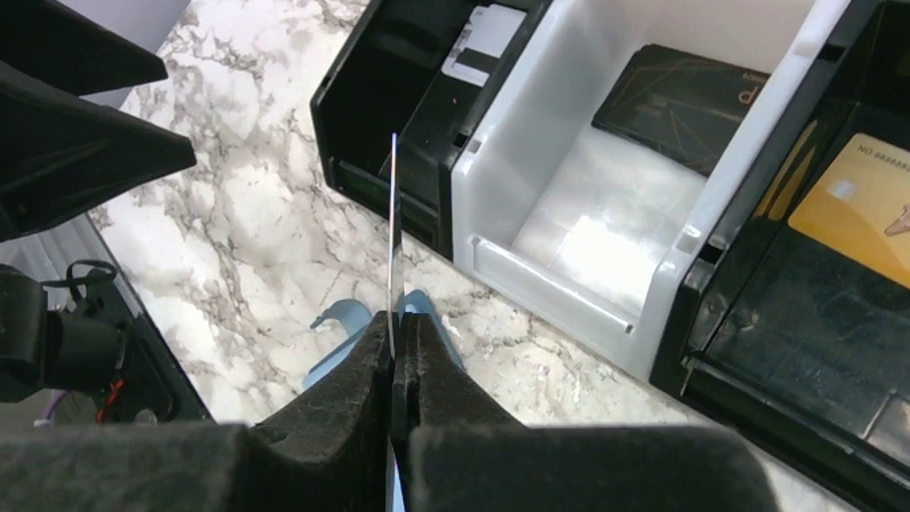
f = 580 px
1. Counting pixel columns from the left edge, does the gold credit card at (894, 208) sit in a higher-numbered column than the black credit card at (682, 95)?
yes
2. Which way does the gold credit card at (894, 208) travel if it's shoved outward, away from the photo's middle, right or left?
right
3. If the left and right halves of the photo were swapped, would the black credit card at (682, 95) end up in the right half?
no
